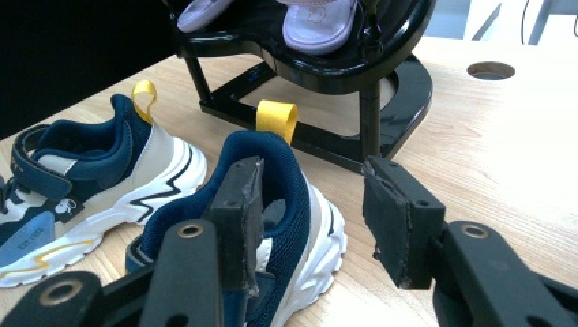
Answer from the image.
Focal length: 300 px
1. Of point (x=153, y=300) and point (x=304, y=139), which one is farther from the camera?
point (x=304, y=139)
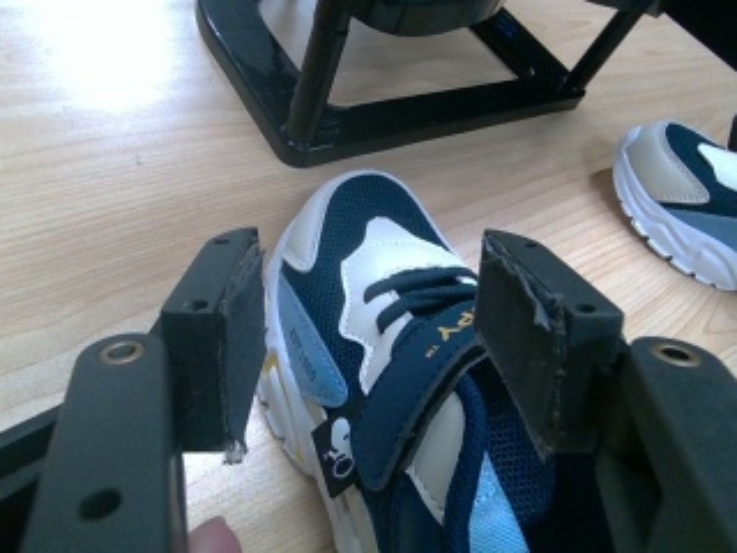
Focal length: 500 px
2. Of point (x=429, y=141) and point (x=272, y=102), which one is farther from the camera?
point (x=429, y=141)
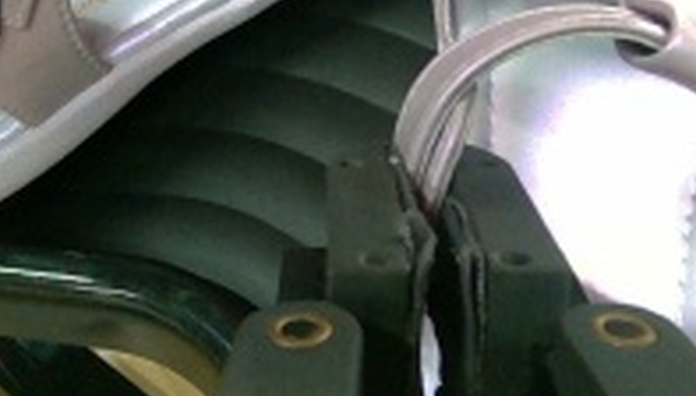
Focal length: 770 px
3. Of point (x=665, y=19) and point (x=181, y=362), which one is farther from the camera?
point (x=181, y=362)
